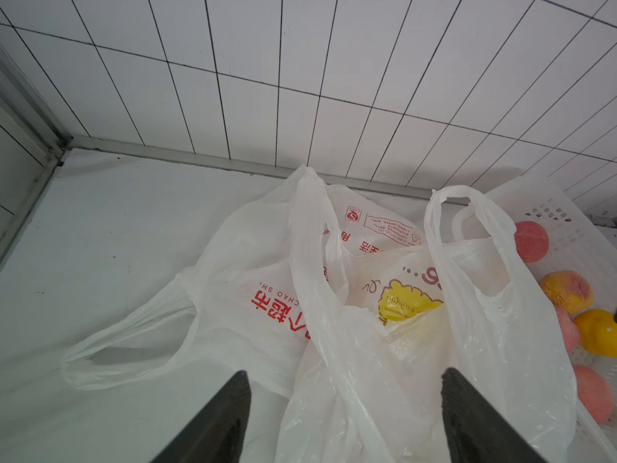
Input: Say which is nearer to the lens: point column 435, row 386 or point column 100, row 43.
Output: Measured from the camera, the closer of point column 435, row 386 and point column 100, row 43 is point column 435, row 386.
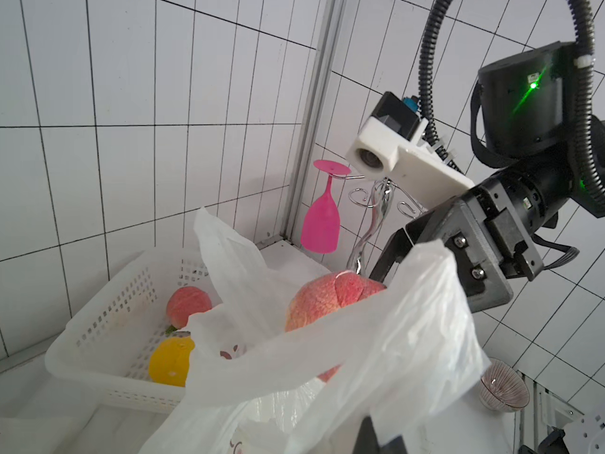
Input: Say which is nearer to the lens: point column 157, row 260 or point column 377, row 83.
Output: Measured from the camera, the closer of point column 157, row 260 and point column 377, row 83 is point column 157, row 260.
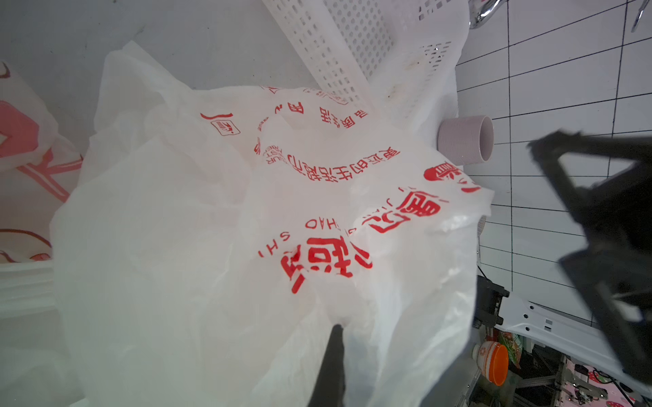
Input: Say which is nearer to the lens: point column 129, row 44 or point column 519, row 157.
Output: Measured from the camera, the closer of point column 129, row 44 and point column 519, row 157 is point column 129, row 44.
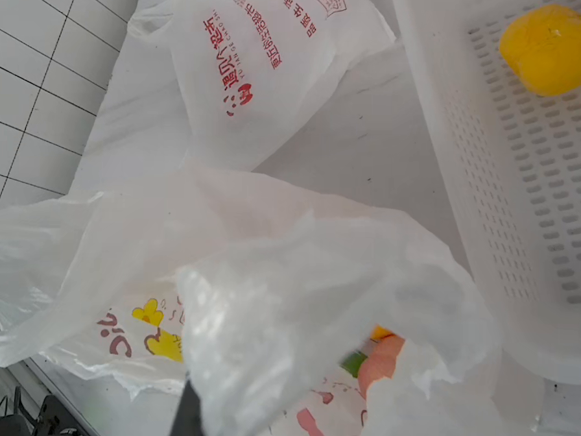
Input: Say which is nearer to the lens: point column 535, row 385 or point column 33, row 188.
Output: Measured from the camera, the closer of point column 535, row 385 and point column 33, row 188 is point column 535, row 385.
